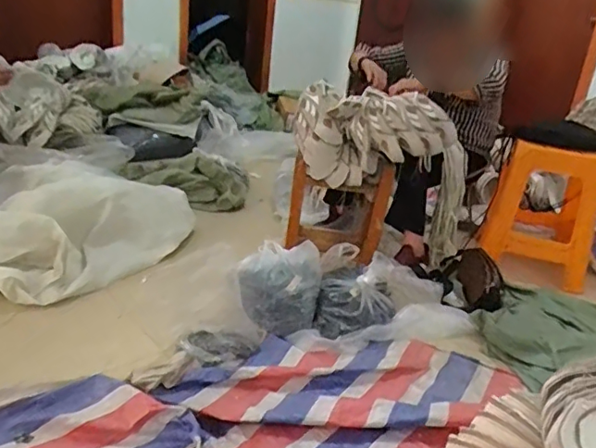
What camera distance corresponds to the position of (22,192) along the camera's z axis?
5.172ft

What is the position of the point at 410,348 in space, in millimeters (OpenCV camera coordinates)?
(288, 319, 1369)

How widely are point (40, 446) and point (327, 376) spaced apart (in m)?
0.596

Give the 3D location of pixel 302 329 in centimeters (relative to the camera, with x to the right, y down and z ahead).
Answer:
(1.1, 27.1, 137.8)

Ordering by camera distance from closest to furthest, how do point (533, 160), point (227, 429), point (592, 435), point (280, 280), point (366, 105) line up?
point (592, 435) < point (227, 429) < point (280, 280) < point (366, 105) < point (533, 160)

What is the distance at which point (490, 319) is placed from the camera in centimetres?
144.4

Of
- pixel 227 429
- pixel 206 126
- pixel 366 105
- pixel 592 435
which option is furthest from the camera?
pixel 206 126

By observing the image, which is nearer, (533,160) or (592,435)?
(592,435)

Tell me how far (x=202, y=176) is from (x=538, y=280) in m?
1.305

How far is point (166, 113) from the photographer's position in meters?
2.647

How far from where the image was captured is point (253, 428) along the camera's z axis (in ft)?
3.515

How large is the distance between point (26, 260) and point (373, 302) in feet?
3.113

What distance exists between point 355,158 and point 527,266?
723mm

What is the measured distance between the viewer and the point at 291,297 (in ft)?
4.518

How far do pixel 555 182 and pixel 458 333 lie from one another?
41.94 inches

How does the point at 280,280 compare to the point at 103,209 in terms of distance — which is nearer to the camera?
the point at 280,280

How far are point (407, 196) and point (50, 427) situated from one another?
1.165 m

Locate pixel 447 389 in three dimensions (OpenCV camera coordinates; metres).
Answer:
(0.353, 0.390, 1.262)

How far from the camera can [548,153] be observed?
1.730m

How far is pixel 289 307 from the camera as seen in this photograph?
1368 mm

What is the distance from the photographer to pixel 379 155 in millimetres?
1606

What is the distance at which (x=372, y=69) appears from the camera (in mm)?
1795

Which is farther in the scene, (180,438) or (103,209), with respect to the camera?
(103,209)
